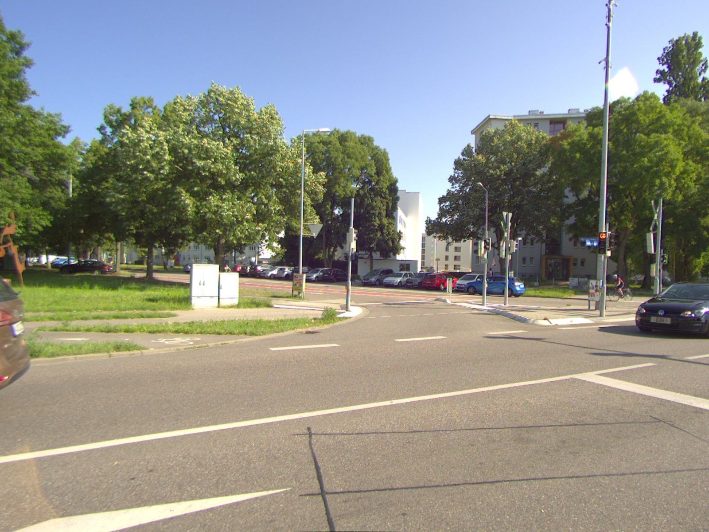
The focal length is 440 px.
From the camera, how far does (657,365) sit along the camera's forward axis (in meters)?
7.08

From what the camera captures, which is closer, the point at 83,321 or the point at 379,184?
the point at 83,321

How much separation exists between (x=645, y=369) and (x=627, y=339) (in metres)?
3.72

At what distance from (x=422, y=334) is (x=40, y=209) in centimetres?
3185

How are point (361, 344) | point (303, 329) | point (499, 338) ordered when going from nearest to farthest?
point (361, 344), point (499, 338), point (303, 329)

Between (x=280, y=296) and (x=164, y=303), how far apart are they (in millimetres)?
5770

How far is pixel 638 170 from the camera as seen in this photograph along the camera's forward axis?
32919 mm

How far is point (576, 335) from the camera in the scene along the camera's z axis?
409 inches

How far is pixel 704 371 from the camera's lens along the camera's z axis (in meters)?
6.86

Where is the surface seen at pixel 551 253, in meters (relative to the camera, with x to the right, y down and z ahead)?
(27.02, -1.67, 60.29)

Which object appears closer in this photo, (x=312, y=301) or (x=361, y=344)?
(x=361, y=344)

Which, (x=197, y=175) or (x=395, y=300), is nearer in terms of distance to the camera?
(x=395, y=300)

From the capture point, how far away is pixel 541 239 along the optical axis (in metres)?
63.1

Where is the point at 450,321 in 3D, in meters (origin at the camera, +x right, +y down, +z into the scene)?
(2.83, 1.57, 12.84)

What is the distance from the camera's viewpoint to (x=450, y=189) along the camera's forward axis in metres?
51.2

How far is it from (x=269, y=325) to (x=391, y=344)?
363 centimetres

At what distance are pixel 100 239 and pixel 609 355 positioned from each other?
159 ft

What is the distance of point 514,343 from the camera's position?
9.06 m

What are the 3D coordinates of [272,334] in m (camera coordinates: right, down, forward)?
(-1.85, 1.47, 9.81)

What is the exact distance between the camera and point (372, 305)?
1917 cm

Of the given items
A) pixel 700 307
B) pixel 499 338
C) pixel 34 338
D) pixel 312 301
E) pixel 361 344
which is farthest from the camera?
pixel 312 301

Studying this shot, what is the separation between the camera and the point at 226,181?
955 inches

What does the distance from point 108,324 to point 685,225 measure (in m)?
48.0
